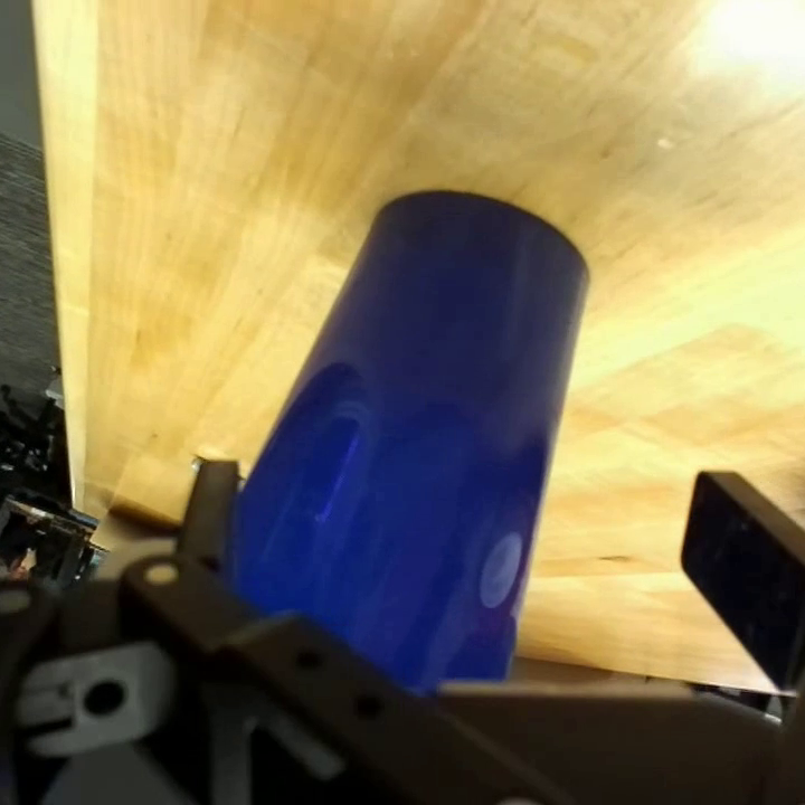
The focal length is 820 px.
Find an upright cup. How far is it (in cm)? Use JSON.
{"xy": [425, 446], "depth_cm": 18.0}
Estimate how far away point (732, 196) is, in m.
0.18
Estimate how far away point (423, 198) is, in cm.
21.8
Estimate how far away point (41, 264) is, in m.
3.25
